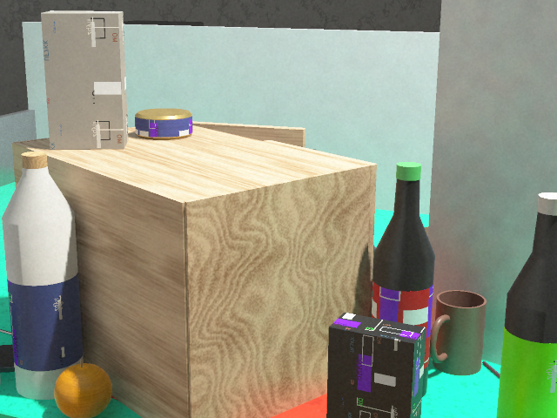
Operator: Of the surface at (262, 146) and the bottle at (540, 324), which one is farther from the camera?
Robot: the surface at (262, 146)
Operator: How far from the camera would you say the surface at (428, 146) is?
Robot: ~1.867 meters
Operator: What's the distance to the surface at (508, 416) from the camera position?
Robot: ~0.919 meters
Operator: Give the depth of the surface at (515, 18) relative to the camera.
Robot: ~1.048 meters
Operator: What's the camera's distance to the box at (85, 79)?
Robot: ~1.103 meters
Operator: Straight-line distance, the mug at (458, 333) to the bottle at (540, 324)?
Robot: ~0.249 meters
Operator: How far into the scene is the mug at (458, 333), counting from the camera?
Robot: ~1.115 meters
